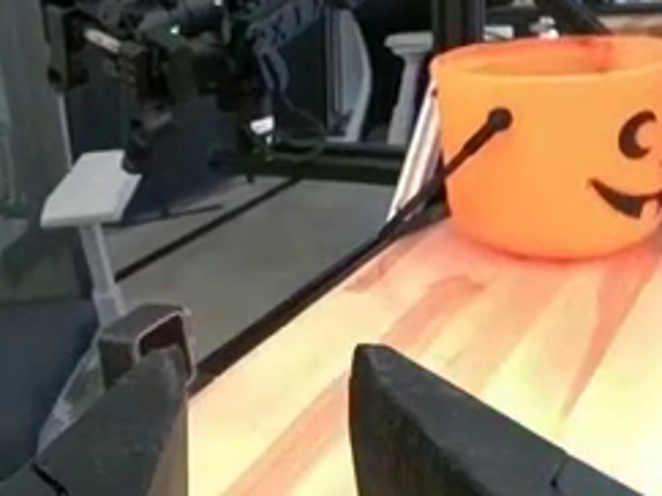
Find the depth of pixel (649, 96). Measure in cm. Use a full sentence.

Pixel (649, 96) sits 59.3 centimeters from the camera.

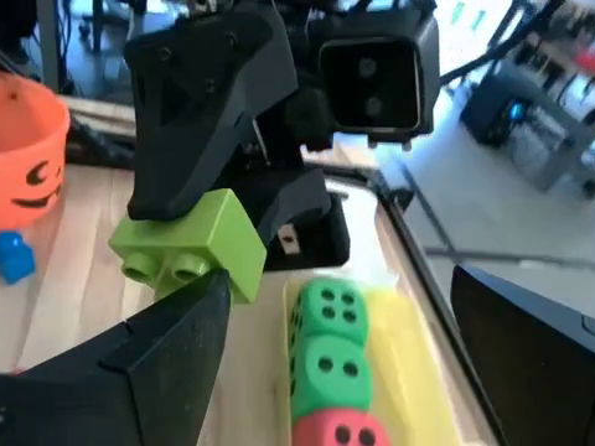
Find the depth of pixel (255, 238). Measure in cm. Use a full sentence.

Pixel (255, 238) sits 11.7 centimeters from the camera.

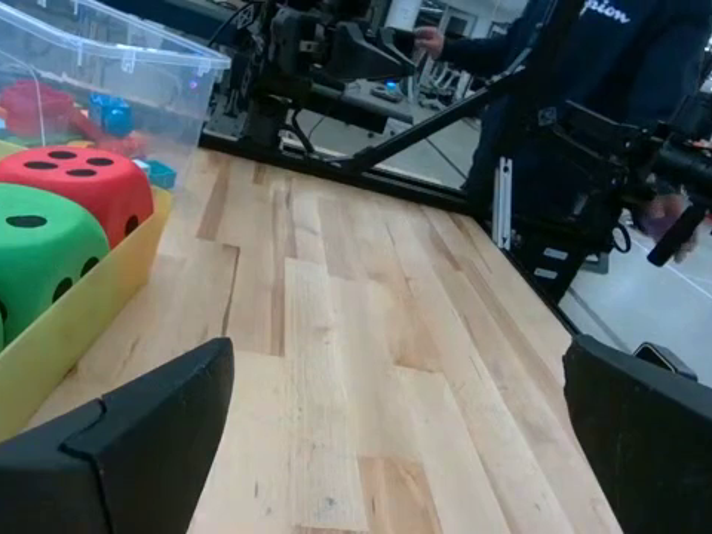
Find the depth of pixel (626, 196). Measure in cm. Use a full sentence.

Pixel (626, 196) sits 79.3 centimeters from the camera.

